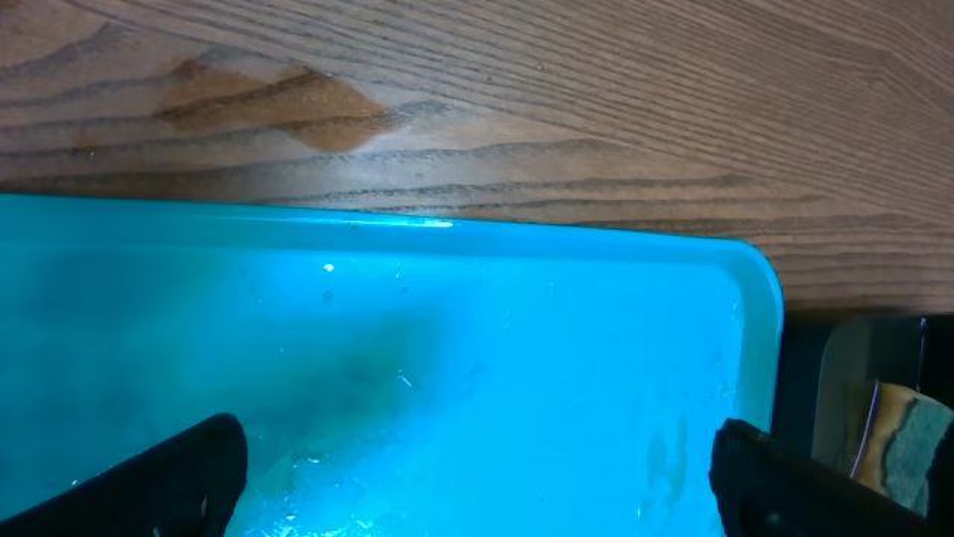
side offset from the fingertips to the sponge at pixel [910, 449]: Right 0.290 m
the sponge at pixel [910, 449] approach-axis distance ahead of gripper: 0.167 m
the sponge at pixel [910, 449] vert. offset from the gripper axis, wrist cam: Down 0.178 m
